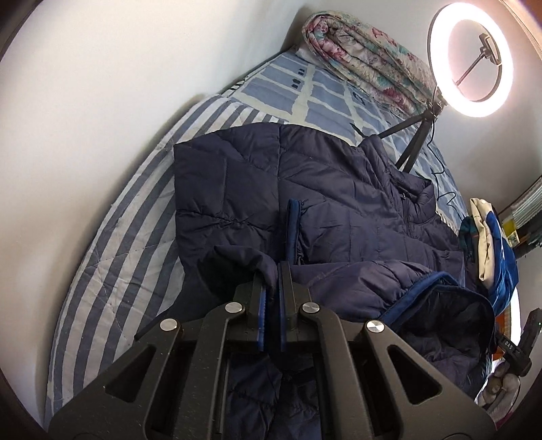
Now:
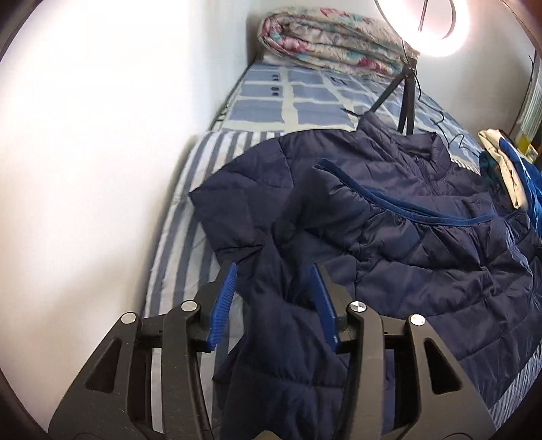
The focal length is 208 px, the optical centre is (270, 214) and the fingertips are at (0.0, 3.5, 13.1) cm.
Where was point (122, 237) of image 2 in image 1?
[96, 162]
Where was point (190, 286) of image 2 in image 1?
[143, 233]
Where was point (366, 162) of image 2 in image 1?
[355, 180]
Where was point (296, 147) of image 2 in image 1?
[293, 140]
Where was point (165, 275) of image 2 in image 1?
[123, 215]
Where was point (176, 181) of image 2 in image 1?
[168, 128]
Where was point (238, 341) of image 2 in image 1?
[170, 306]
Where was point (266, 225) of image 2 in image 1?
[236, 201]
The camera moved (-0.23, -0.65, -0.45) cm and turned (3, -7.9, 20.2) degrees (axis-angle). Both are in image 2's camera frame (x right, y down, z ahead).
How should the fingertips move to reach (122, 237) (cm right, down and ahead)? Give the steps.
Same point in image 1: (96, 162)
Lens distortion: too large to triangulate
Estimated depth: about 17.0 cm
Right of the camera: about -14.8 cm
Down from the camera: about 2.3 cm
From the fingertips = (right, down, depth) - fingertips = (-14.8, 2.3, 17.0) - (0.0, 3.5, 13.1) = (-14.8, -1.2, 3.9) cm
Would the fingertips close on that exact spot? no
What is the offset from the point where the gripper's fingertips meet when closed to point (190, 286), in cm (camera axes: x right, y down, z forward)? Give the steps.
Same point in image 1: (143, 233)
Lens distortion: too large to triangulate
Estimated depth: about 17.9 cm
Right of the camera: about -7.6 cm
Down from the camera: about 6.8 cm
From the fingertips = (right, down, depth) - fingertips = (-7.6, 6.8, 17.9) - (0.0, 3.5, 13.1) = (-7.6, 3.3, 4.8) cm
Would the fingertips close on that exact spot? no
